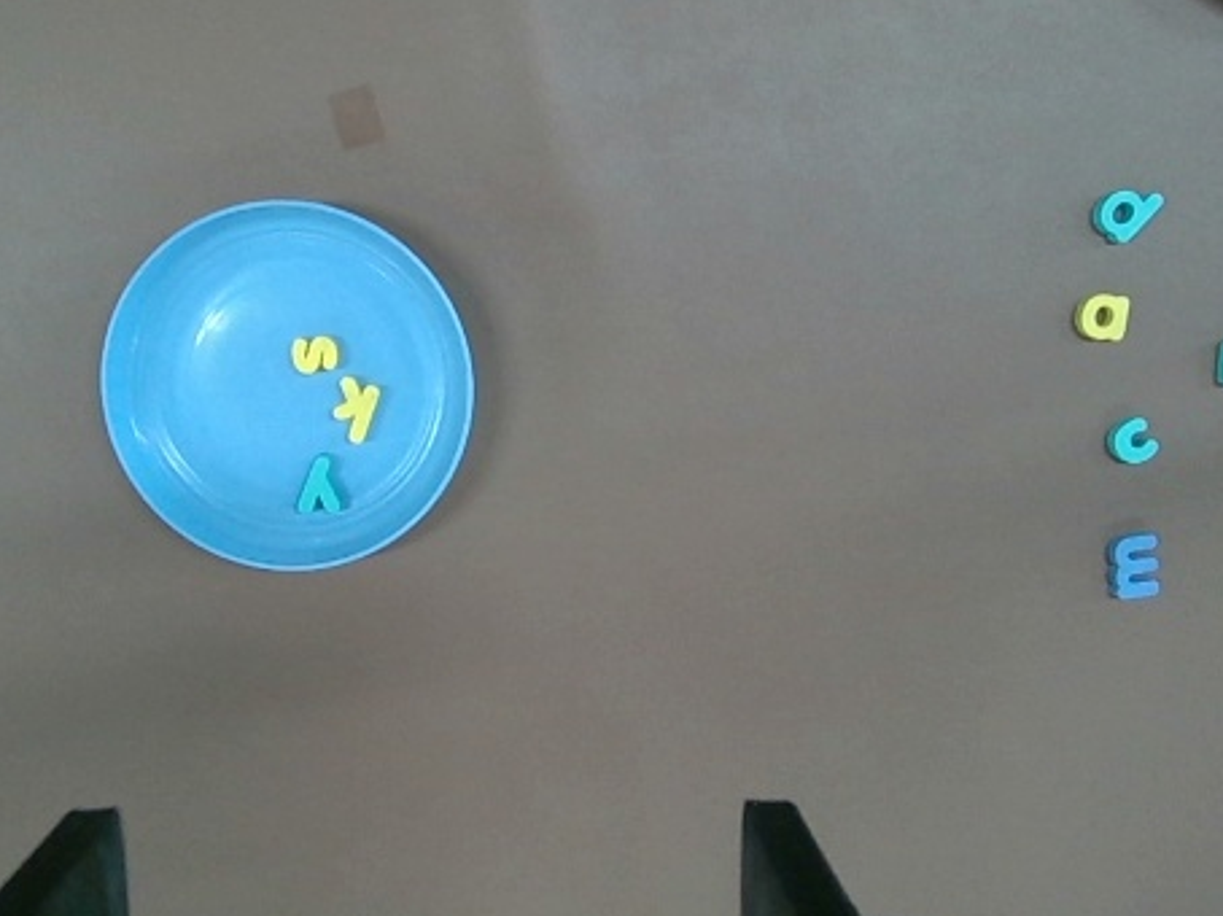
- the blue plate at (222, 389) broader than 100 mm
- yes
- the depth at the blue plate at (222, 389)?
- About 572 mm.
